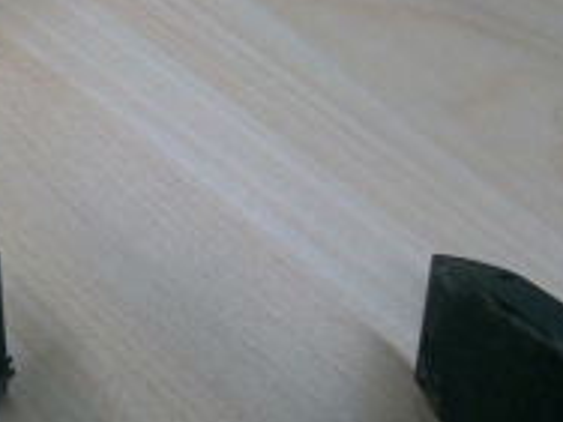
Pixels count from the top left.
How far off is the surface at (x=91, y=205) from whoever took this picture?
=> 12.0 cm
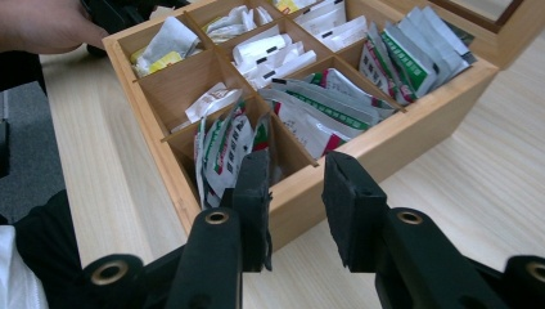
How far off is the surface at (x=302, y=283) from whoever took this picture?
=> 19.5 cm
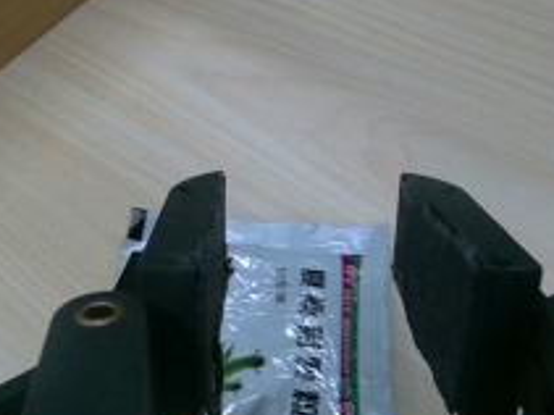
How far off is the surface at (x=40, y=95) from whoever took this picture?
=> 22.9 cm
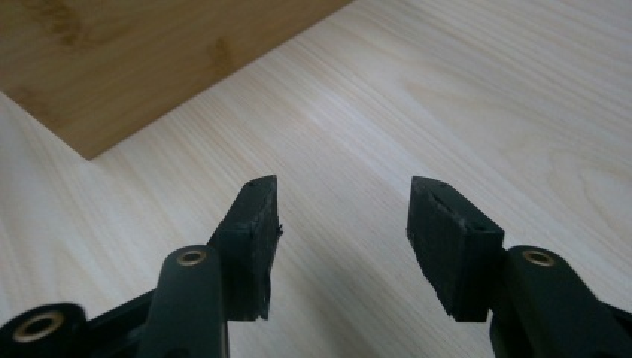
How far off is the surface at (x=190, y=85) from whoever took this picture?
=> 16.9 cm
